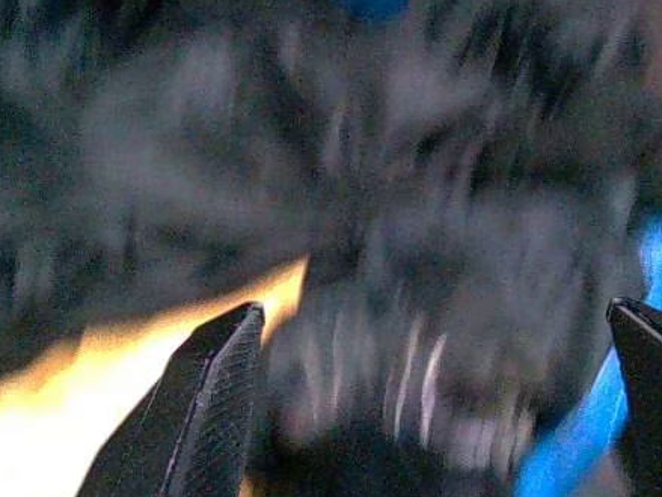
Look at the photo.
depth at the black clothes near (389,280): 211 millimetres
measured depth of the surface at (175,104): 237 millimetres
the surface at (377,354) camera range: 189 millimetres
the surface at (463,128) → the black clothes near (389,280) length: 73 millimetres
